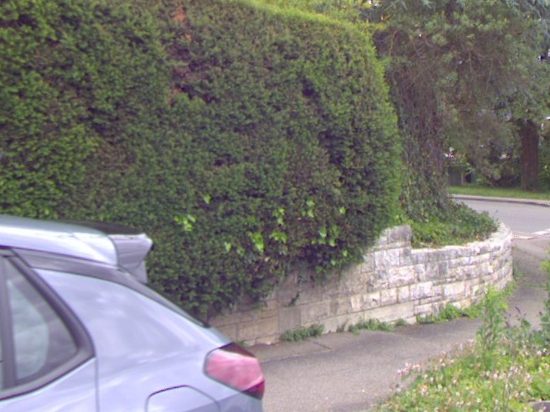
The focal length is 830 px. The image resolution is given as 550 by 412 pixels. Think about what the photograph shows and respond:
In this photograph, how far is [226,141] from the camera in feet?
20.7

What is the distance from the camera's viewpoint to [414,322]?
339 inches

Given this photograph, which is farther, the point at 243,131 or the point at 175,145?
the point at 243,131

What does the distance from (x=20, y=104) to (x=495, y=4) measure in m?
6.99

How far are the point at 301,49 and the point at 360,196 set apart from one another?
153 cm

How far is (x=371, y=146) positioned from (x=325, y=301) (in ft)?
4.79

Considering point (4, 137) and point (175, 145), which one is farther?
point (175, 145)

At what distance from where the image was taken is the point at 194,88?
20.5ft

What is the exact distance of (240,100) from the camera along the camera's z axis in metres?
6.36

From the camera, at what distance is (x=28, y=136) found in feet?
17.0

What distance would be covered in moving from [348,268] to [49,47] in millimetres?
3795

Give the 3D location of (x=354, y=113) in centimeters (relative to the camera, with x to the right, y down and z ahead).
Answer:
(71, -80, 752)

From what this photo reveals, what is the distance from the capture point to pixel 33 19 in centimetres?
521

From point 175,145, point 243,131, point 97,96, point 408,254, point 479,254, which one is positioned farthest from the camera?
point 479,254

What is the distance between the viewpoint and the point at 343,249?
7568 mm

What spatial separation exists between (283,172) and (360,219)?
1222 mm

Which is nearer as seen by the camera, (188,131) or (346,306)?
(188,131)

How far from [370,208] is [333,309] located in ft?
3.24

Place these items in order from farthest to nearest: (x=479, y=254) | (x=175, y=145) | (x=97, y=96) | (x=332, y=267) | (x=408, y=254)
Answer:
(x=479, y=254) → (x=408, y=254) → (x=332, y=267) → (x=175, y=145) → (x=97, y=96)

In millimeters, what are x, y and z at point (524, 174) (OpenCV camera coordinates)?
(13090, -1623, 44850)

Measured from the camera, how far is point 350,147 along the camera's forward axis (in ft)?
24.6

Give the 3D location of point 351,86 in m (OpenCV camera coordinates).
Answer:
(0.67, -1.03, 7.43)

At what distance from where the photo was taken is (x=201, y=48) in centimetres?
614
